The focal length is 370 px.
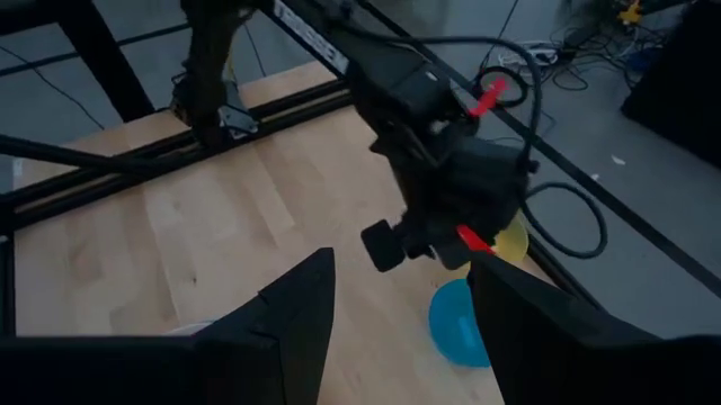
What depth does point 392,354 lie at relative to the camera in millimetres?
496

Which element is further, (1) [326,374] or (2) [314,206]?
(2) [314,206]

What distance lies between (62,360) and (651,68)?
2230mm

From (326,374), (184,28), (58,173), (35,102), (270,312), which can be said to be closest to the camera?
(270,312)

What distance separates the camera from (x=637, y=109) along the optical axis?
5.974 ft

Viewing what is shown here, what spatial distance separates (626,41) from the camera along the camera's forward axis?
2.29 meters

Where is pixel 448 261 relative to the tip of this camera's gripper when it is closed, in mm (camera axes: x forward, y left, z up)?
(277, -80, -43)

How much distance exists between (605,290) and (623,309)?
8.0cm

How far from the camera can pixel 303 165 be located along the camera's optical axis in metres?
0.70

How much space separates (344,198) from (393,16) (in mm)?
2270

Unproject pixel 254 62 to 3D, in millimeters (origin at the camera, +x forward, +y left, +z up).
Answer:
(2190, 652, 848)

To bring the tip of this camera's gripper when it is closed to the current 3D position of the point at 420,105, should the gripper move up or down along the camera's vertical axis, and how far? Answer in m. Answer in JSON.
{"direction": "up", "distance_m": 0.102}

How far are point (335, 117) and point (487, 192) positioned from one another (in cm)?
52.7

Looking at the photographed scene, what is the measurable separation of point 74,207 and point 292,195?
381mm

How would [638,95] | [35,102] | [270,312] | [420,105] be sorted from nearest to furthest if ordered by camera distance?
[270,312]
[420,105]
[638,95]
[35,102]

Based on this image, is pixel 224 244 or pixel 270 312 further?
pixel 224 244

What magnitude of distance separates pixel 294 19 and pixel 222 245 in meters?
0.39

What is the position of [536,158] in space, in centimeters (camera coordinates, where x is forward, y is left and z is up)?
(170.4, -81.3, 21.3)

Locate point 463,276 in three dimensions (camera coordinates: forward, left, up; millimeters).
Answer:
(563, -155, -112)

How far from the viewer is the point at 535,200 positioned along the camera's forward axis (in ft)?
5.09

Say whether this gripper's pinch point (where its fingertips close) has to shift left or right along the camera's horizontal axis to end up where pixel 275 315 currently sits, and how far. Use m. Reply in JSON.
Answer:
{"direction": "left", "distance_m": 0.026}

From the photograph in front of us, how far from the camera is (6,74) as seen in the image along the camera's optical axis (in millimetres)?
2118

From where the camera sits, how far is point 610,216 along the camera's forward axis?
1.50 metres

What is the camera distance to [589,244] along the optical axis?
4.674 ft

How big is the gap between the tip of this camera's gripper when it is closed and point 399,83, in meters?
0.24

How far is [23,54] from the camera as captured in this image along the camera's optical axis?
7.341ft

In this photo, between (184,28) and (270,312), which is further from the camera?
(184,28)
